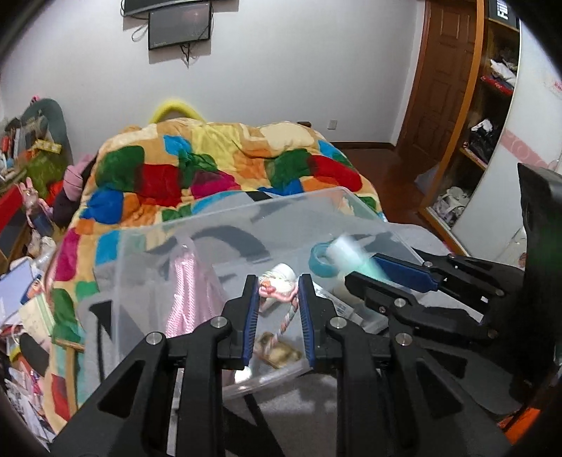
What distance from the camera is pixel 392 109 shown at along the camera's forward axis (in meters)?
1.828

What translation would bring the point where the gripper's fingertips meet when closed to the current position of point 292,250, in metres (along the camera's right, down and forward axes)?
(0.014, -0.006, 0.136)

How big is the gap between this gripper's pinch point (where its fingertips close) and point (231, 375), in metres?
0.103

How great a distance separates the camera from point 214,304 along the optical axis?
0.166 metres

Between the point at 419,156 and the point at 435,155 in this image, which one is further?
the point at 419,156

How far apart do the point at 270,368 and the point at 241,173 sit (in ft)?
1.960

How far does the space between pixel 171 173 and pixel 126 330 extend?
0.515m

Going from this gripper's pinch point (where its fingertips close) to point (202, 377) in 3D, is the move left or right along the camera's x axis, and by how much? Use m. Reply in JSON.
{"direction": "left", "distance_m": 0.023}

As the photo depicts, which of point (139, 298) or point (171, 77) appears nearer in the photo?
point (139, 298)

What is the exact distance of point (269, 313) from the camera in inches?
7.93

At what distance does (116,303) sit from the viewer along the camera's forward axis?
4.49 inches

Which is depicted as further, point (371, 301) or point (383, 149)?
point (383, 149)

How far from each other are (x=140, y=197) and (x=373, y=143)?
226.0cm

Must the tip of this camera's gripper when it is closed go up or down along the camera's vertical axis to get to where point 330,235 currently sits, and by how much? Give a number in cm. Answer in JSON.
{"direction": "up", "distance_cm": 2.4}

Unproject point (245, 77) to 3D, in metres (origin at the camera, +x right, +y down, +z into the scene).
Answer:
(-0.245, -1.044, 1.235)

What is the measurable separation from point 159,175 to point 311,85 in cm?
146.3

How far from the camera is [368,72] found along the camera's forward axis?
145.2cm

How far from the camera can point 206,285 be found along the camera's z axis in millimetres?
162

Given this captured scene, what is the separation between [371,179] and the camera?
160.4 cm

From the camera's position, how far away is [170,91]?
109.4 cm

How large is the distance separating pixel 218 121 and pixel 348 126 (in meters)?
1.204

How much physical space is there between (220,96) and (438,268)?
1580 millimetres

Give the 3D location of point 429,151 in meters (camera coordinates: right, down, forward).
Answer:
(1.426, -0.730, 1.626)

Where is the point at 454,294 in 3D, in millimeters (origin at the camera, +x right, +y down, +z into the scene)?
(125, 48, 112)

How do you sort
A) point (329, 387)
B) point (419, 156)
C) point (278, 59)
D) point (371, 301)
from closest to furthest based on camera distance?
point (371, 301) < point (329, 387) < point (278, 59) < point (419, 156)

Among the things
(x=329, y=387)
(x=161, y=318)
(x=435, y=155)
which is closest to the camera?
(x=329, y=387)

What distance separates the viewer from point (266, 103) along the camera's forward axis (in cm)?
143.6
